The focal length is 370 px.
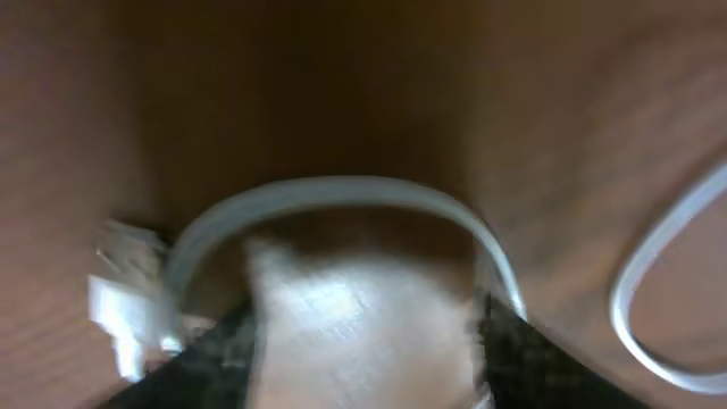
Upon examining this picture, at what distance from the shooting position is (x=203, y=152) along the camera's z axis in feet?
0.252

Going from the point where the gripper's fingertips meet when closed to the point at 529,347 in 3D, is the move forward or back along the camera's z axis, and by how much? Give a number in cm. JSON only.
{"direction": "back", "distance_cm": 2.2}

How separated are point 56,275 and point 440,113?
9.5 cm

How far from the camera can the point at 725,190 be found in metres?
0.094

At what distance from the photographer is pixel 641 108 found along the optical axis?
0.082m

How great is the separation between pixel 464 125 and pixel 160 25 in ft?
0.205

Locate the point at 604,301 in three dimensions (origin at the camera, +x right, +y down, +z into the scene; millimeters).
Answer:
(71, 29, 106)

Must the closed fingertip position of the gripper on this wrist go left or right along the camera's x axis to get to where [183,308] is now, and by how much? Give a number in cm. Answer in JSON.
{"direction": "left", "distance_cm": 4.4}

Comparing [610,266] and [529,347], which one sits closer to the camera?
[529,347]

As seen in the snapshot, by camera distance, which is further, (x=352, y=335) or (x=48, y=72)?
(x=352, y=335)

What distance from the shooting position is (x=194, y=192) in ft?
0.263

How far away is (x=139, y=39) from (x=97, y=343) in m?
0.077

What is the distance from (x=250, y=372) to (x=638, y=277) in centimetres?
11.0

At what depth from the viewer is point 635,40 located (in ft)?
0.251

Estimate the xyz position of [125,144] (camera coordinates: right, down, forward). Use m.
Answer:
(-0.048, -0.012, 0.075)

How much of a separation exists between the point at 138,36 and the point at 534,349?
96 mm

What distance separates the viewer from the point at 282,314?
96mm

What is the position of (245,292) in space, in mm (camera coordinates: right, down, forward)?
(-28, 22, 92)

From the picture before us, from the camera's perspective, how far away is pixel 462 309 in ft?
0.335

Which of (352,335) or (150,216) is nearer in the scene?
(150,216)

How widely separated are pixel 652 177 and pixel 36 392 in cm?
17.0

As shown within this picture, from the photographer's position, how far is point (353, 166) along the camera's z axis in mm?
81

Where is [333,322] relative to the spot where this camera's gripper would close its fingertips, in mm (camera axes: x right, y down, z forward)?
(-7, -3, 4)

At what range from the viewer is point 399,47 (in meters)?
0.072

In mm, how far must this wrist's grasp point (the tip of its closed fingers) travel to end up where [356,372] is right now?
19
